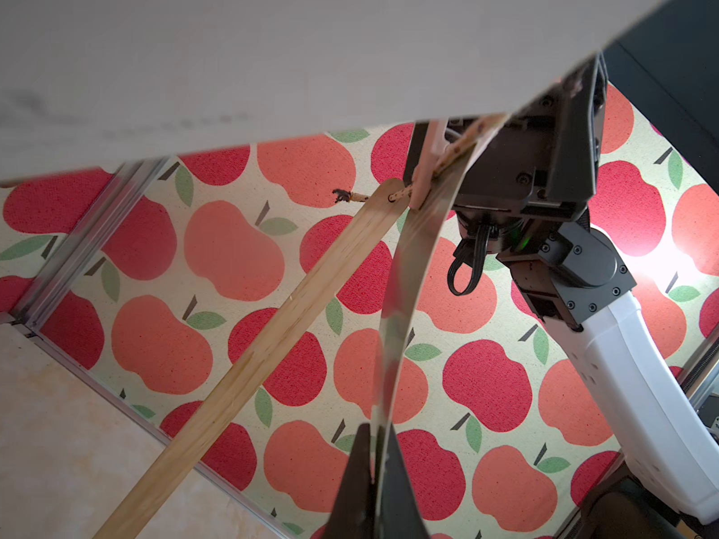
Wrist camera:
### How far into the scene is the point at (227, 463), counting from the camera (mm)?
Looking through the camera, the point at (227, 463) is about 556 mm away.

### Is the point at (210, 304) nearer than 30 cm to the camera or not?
No.

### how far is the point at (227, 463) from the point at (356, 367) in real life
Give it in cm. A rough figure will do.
The actual distance between the point at (356, 367) and the point at (227, 463) is close to 28 cm.

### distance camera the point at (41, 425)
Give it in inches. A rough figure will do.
The distance between the lens and the point at (41, 425) is 15 in.

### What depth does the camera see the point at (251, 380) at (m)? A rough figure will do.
Looking through the camera, the point at (251, 380) is about 0.25 m away.

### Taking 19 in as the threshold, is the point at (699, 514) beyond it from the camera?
No.

